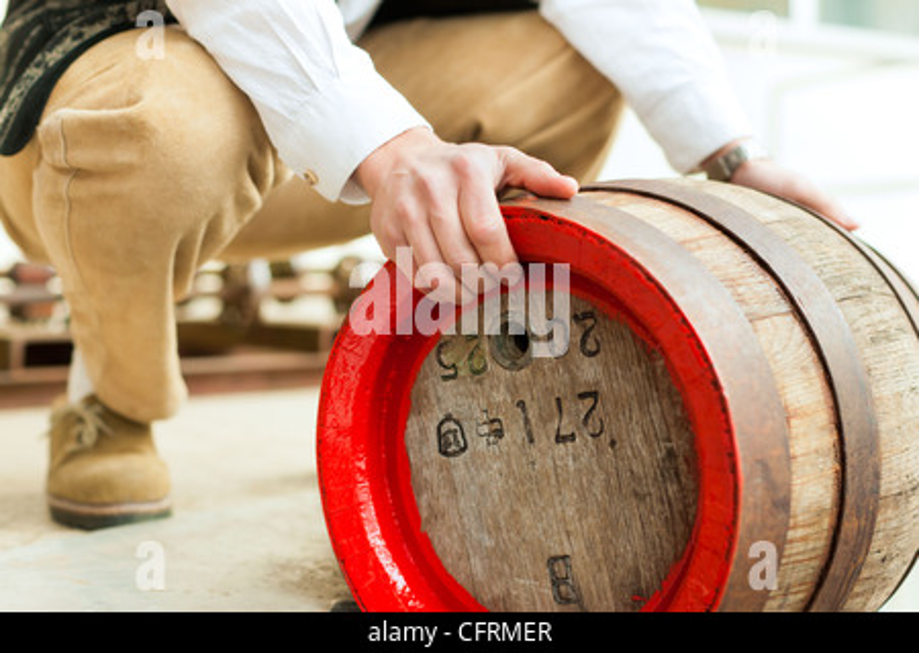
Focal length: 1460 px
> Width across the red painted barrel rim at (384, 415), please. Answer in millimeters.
309
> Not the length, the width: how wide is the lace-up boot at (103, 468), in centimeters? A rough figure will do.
13
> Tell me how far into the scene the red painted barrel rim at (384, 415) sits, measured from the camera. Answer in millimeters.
1082
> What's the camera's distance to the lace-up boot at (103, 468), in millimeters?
1451
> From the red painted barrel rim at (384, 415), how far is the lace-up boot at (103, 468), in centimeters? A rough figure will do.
48
